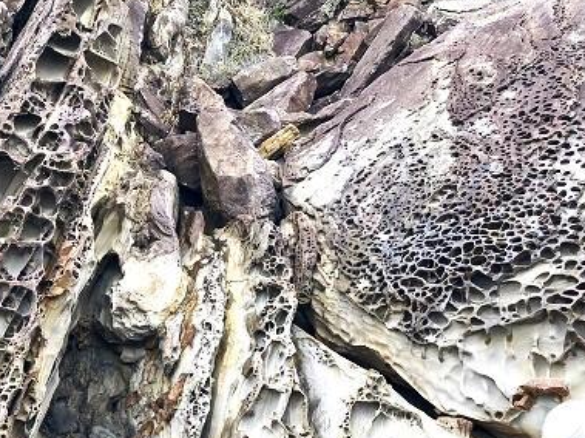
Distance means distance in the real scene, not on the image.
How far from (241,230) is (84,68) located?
5.17 feet

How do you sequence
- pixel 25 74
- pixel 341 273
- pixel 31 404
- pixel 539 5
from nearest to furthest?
pixel 31 404
pixel 25 74
pixel 341 273
pixel 539 5

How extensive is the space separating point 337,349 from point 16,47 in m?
3.09

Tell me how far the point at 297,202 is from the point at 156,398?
2272 mm

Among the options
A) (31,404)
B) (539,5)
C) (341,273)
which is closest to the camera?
(31,404)

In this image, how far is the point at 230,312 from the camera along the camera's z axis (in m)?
5.62

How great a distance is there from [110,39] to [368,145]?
2.40 m

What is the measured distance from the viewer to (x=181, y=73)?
7972 millimetres

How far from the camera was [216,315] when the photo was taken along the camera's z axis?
18.1 ft

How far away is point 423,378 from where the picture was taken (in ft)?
19.3

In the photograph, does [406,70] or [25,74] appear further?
[406,70]

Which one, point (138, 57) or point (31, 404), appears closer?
point (31, 404)

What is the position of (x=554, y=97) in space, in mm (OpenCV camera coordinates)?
(2112, -976, 6682)

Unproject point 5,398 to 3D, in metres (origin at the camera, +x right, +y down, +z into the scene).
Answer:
(-1.46, 0.92, 4.36)

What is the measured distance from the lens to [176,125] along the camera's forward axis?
7269mm

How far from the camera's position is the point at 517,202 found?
6059mm

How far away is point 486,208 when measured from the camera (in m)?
6.11

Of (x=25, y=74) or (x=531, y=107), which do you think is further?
(x=531, y=107)

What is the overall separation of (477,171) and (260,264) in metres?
1.88

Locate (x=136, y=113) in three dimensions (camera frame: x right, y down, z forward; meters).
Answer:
(-1.14, -0.78, 6.31)

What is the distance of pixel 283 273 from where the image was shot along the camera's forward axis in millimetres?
5877

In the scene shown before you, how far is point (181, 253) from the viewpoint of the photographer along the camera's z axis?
237 inches

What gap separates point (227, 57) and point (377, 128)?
2.81 m
